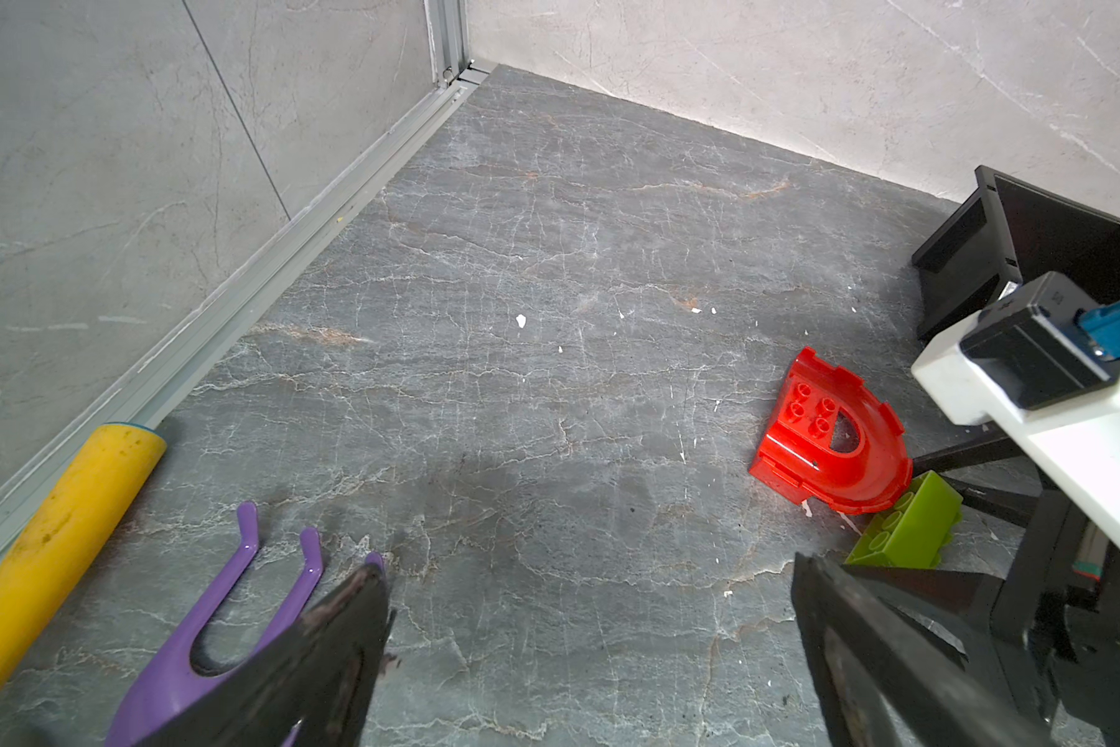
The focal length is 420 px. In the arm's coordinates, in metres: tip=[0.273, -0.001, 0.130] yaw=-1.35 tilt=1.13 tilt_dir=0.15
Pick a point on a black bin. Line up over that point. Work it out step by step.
Black bin: at (968, 271)
Going straight down, the gripper lands at: (556, 650)
Offset right in the picture ≈ 0.286 m
Offset up in the picture ≈ 0.212 m
Picture right, in the arm's axes = (cos(yaw), sin(yaw)) = (cos(-1.35), sin(-1.35)) = (0.219, -0.976)
Picture up, in the arm's axes = (-sin(yaw), cos(yaw)) = (0.976, 0.219)
Move = offset right · picture right + offset up · picture up = 0.286 · (0.219, -0.976) + 0.212 · (0.976, 0.219) = (0.270, -0.233) m
New position = tip + move = (0.273, -0.001) + (0.270, -0.233) = (0.543, -0.234) m
Length of the move = √(0.270² + (-0.233)²) = 0.357 m
Lined up already (within 0.02 m)? 0.357 ≥ 0.02, so no
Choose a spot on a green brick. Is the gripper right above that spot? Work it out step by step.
Green brick: at (902, 540)
Going straight down, the gripper lands at: (556, 650)
Offset right in the picture ≈ 0.166 m
Offset up in the picture ≈ 0.040 m
Picture right, in the arm's axes = (cos(yaw), sin(yaw)) = (cos(-1.35), sin(-1.35)) = (0.219, -0.976)
Picture up, in the arm's axes = (-sin(yaw), cos(yaw)) = (0.976, 0.219)
Move = offset right · picture right + offset up · picture up = 0.166 · (0.219, -0.976) + 0.040 · (0.976, 0.219) = (0.075, -0.153) m
New position = tip + move = (0.273, -0.001) + (0.075, -0.153) = (0.348, -0.154) m
Length of the move = √(0.075² + (-0.153)²) = 0.170 m
Lined up (within 0.02 m)? 0.170 ≥ 0.02, so no
